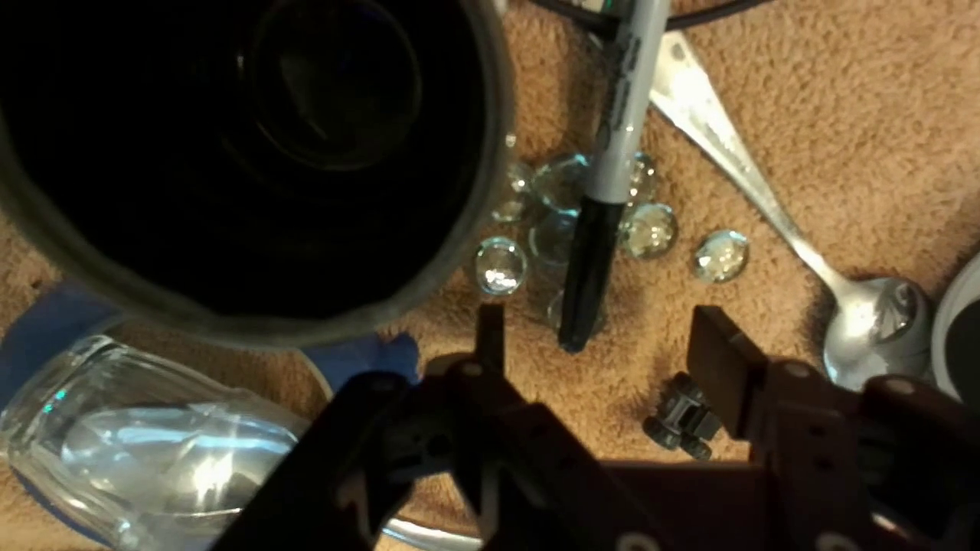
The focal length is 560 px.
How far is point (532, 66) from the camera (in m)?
0.156
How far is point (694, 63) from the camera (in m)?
0.157
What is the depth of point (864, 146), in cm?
17.4
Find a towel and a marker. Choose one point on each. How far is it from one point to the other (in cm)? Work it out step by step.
Towel: pixel (880, 115), depth ≈ 17.0 cm
Marker: pixel (611, 180), depth ≈ 15.4 cm
Difference in the image plane ≈ 8.8 cm
Depth difference = 17.0 - 15.4 = 1.6 cm
Total distance = √(difference in the image plane² + depth difference²) = √(8.8² + 1.6²) = 8.9 cm
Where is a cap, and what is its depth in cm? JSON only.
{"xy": [591, 268], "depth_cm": 16.5}
